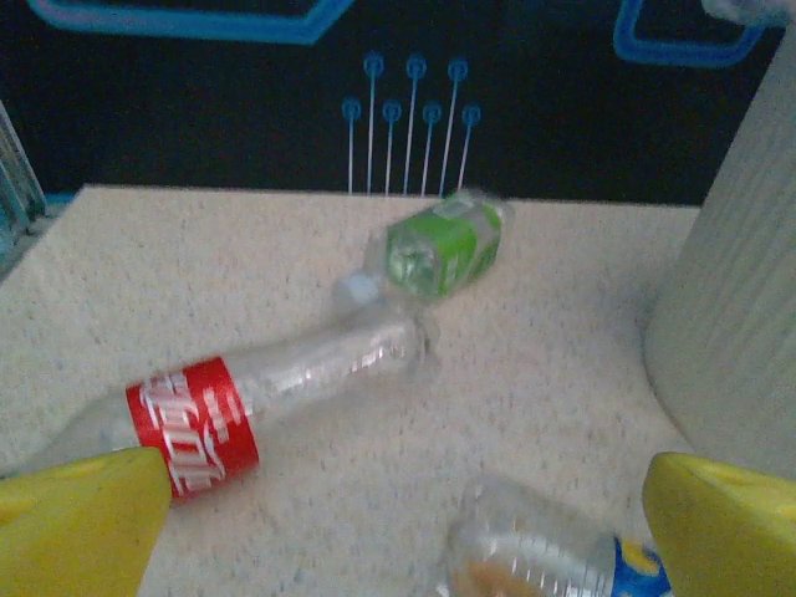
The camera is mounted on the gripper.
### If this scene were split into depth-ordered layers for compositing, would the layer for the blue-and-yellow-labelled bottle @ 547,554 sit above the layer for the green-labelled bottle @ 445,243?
Yes

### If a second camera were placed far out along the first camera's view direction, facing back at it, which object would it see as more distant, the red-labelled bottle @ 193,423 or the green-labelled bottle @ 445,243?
The red-labelled bottle

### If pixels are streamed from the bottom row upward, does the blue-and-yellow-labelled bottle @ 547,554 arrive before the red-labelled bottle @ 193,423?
Yes

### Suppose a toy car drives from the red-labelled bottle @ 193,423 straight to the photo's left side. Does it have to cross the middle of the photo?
No

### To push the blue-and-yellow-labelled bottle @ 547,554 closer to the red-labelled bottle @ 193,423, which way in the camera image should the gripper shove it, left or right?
Left

